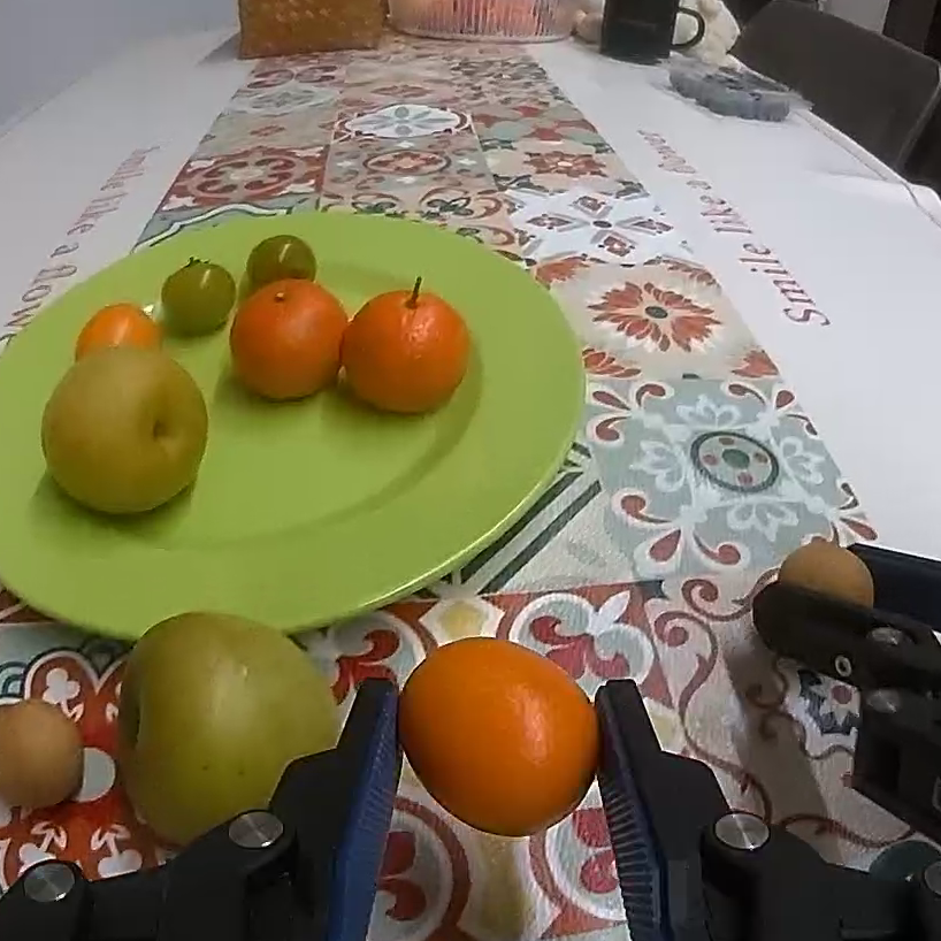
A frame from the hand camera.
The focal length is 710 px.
I want a half-size crop that excludes the small brown fruit near x=28, y=752. Which half do I discard, left or right?
Answer:
Left.
If an editor dragged the two together until they overlapped, respecting occlusion by depth, which of the green pear or the dark mug would stay fully visible?
Answer:
The green pear.
Coming at the green pear from the side opposite the orange near x=499, y=733: is that the left or right in the camera image?
Answer:
Left.
Towing the green pear and the dark mug away from the lens together, is the green pear the trailing one?
Answer:
Yes.
In image terms, which way, left or right, should the gripper shift to go from the green pear over to the orange near x=499, y=733?
Answer:
Right.
